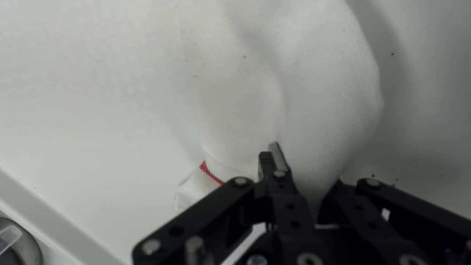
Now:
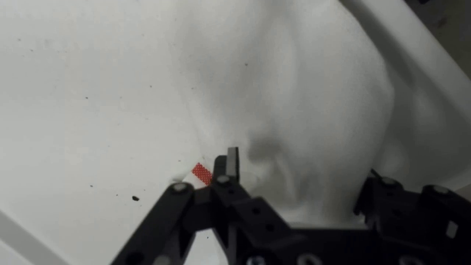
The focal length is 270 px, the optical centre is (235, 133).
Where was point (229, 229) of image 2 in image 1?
on the gripper
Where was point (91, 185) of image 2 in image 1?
hidden
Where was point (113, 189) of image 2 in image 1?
hidden
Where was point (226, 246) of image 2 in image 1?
on the gripper
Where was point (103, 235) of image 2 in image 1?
out of view
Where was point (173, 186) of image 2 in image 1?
on the gripper
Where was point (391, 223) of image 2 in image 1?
on the gripper
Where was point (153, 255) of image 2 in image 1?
on the gripper
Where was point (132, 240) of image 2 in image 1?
on the gripper
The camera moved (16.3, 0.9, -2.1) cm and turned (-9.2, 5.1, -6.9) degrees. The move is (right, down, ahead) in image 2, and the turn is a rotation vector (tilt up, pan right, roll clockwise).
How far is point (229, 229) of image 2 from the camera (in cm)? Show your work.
Same point in image 1: it moves with the camera, so can't triangulate
Depth ≈ 10.7 cm
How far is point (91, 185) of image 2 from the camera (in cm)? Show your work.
Same point in image 1: hidden, so can't triangulate
Depth ≈ 27.3 cm
